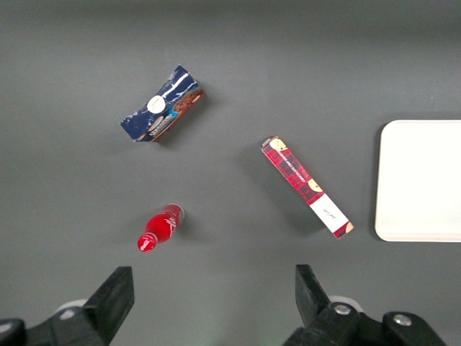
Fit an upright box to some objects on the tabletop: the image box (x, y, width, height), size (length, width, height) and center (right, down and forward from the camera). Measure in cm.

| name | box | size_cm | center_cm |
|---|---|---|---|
| red bottle | [138, 204, 46, 48] | [4.5, 4.3, 17.9] | [-12.7, 9.8, 54.6] |

